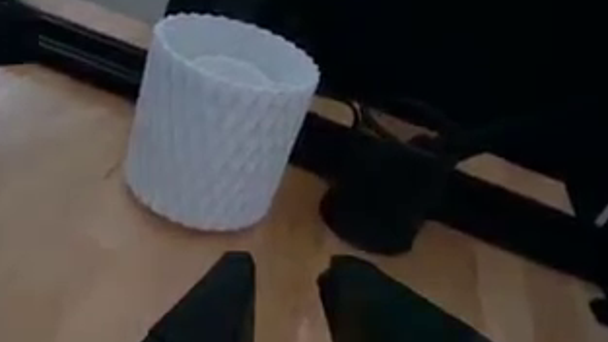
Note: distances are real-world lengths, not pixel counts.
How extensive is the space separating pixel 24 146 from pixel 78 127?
58 mm

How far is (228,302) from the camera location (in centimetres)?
8.2

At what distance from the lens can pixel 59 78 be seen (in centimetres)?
57.0

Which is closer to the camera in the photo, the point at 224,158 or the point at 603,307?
the point at 224,158

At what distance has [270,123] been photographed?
0.425 m

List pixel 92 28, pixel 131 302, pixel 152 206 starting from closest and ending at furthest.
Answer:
pixel 131 302 < pixel 152 206 < pixel 92 28

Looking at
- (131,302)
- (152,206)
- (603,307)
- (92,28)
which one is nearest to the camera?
(131,302)

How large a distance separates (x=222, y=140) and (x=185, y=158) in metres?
0.030

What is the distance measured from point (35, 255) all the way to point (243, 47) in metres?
0.222

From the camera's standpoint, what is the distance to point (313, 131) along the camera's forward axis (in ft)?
1.973

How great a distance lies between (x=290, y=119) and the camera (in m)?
0.436

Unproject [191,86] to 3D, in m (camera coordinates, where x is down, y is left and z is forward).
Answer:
(-0.055, 0.074, 0.405)

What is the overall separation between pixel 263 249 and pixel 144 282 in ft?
0.330

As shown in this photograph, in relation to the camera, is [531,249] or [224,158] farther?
[531,249]

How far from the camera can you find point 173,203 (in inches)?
17.44

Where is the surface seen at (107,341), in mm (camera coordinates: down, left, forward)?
(97, 112, 348)

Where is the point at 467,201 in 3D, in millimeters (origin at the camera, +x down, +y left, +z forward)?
(28, -152, 614)

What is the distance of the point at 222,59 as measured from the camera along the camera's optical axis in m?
0.486

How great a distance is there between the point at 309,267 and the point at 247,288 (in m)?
0.383

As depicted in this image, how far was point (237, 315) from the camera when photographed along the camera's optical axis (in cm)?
7.9

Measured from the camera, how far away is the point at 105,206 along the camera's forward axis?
44.4 centimetres

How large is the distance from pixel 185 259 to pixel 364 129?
190 millimetres

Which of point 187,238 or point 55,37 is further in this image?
point 55,37
